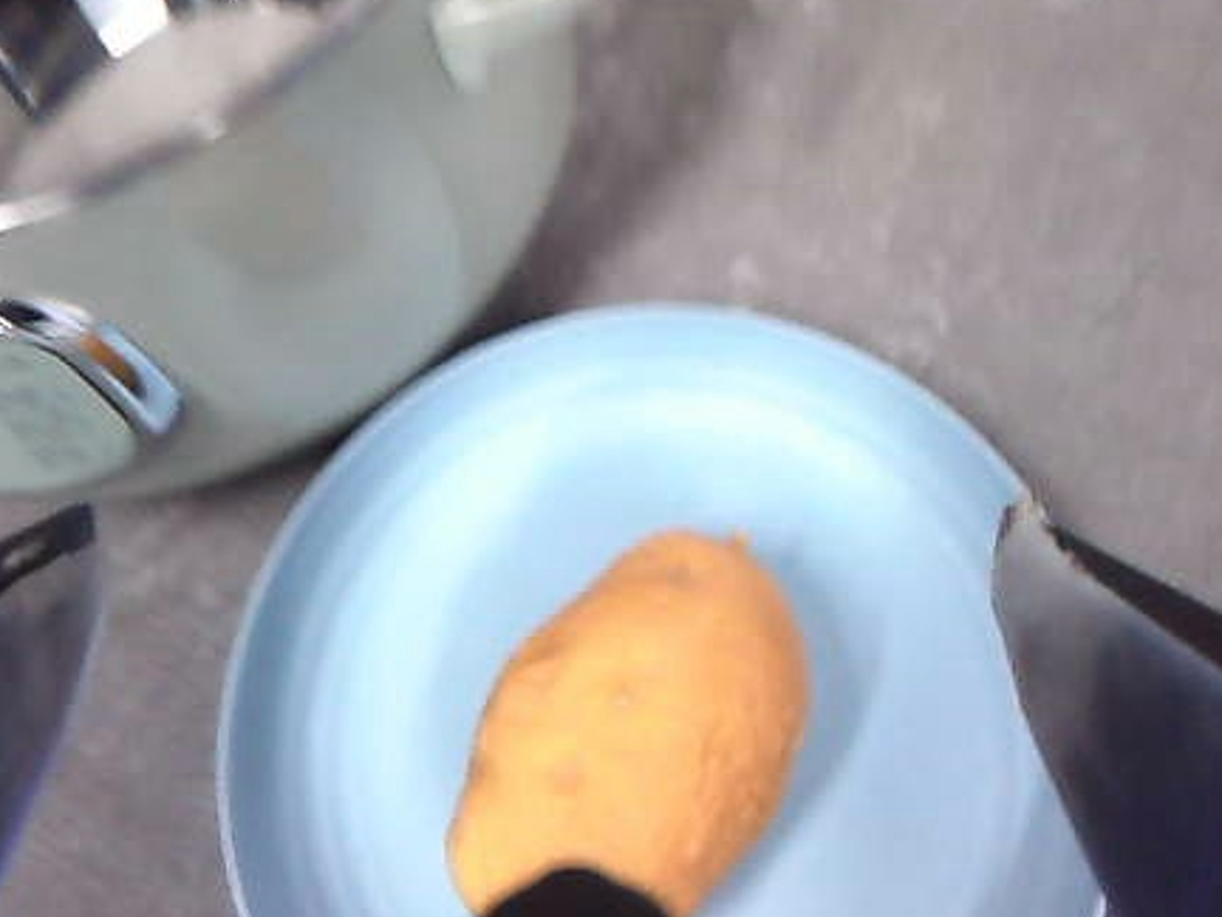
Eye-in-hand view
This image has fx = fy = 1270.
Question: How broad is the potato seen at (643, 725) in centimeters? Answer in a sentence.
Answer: Side to side, the width of the potato seen at (643, 725) is about 6.3 cm.

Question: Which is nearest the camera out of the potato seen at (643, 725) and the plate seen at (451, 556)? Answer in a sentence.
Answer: Between the potato seen at (643, 725) and the plate seen at (451, 556), the lens is nearest to the potato.

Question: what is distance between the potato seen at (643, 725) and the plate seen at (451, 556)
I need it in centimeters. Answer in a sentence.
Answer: A string stretched from the potato seen at (643, 725) to the plate seen at (451, 556) would measure 9.5 cm.

